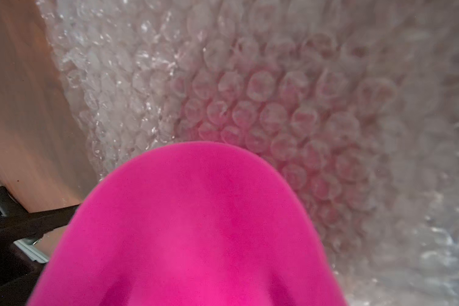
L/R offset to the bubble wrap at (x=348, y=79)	right 4 cm
